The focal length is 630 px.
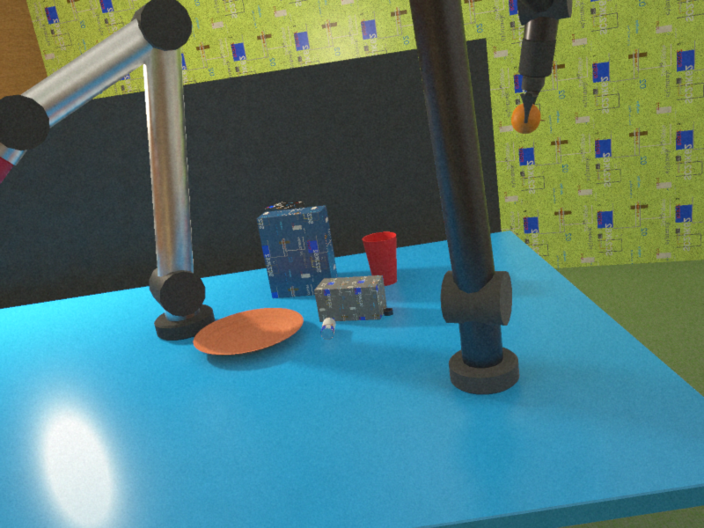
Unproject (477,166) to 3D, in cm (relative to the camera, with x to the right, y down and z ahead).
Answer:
(16.9, -13.1, 84.4)

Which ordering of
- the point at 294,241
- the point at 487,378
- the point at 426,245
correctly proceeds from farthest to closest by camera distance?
the point at 426,245, the point at 294,241, the point at 487,378

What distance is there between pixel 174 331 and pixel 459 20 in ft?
2.88

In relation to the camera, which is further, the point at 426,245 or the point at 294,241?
the point at 426,245

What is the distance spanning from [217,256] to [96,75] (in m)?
0.79

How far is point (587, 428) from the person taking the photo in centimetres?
83.0

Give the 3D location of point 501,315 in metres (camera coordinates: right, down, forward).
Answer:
(0.215, 0.074, 0.904)

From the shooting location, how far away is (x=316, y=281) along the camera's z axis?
147.1cm

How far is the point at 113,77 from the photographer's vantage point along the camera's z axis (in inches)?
47.39

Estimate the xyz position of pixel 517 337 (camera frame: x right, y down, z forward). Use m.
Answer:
(0.295, 0.131, 1.114)

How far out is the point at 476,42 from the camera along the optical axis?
174.3cm

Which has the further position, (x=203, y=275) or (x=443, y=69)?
(x=203, y=275)

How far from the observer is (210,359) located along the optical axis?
4.004ft

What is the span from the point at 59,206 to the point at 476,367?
139.9cm

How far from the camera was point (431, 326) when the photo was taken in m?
1.22

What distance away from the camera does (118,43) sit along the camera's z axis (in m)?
1.19

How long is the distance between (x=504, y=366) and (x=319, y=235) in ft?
2.01

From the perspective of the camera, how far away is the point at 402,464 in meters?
0.81

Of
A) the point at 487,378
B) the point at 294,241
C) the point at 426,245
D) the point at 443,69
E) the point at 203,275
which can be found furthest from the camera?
the point at 203,275

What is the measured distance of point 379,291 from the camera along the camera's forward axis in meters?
1.29

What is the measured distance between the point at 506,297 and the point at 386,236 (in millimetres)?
594

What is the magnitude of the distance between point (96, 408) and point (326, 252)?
1.946 ft

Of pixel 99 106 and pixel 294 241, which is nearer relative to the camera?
pixel 294 241
